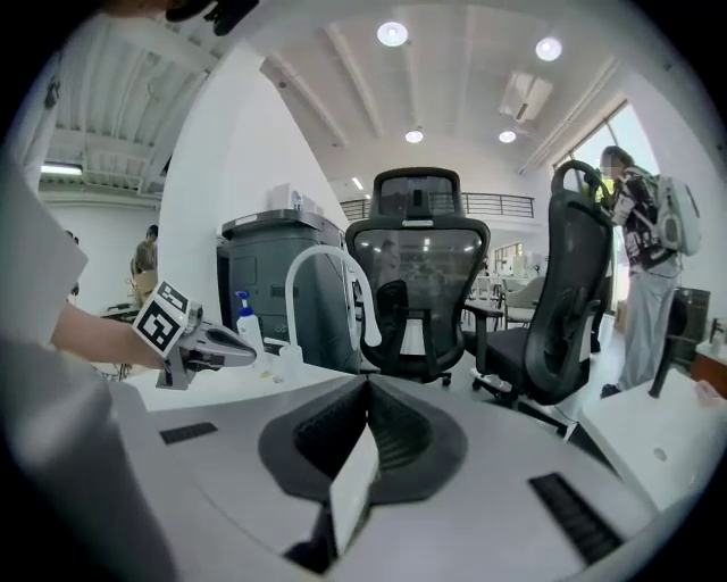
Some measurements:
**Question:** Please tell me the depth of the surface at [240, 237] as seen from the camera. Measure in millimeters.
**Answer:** ~680 mm

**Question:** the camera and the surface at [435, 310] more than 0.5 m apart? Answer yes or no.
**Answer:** yes

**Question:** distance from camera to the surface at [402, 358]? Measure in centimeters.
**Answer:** ~70 cm

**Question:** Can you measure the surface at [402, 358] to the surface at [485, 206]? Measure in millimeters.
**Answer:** ~6253 mm

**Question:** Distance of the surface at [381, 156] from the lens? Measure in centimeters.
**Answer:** ~498 cm

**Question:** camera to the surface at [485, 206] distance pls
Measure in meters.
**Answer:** ~4.62 m

